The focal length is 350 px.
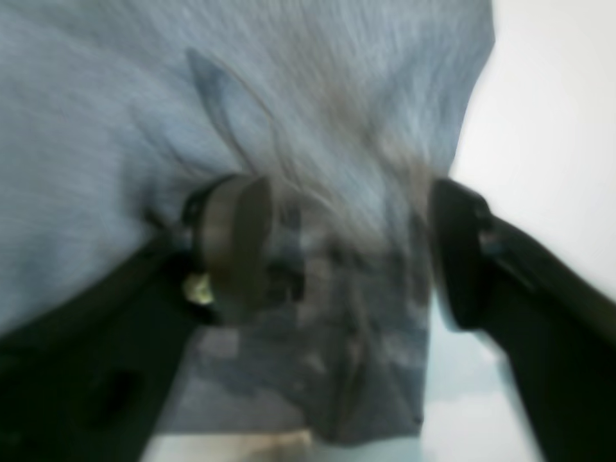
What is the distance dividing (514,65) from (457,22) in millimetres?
37

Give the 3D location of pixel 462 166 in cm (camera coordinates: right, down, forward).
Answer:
(8.3, -3.5, 18.0)

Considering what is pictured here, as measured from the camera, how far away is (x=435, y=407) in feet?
0.65

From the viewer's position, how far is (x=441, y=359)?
0.636 feet

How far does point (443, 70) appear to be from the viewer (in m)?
0.17

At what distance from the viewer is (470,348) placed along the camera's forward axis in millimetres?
192

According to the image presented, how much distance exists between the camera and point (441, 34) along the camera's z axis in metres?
0.17

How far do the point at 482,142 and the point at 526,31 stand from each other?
0.06m

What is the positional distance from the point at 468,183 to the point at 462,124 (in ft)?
0.10

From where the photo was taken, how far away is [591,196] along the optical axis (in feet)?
0.57

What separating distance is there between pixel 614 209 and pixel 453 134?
0.10 metres

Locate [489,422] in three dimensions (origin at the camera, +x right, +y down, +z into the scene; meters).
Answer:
(0.106, 0.113, 0.195)

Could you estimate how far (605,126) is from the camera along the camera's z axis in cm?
16.9

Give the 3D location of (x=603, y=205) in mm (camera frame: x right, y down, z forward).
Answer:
(161, -14, 175)

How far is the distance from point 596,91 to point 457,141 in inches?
3.05

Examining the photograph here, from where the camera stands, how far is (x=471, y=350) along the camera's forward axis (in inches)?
7.55

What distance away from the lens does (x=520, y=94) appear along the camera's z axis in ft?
0.56
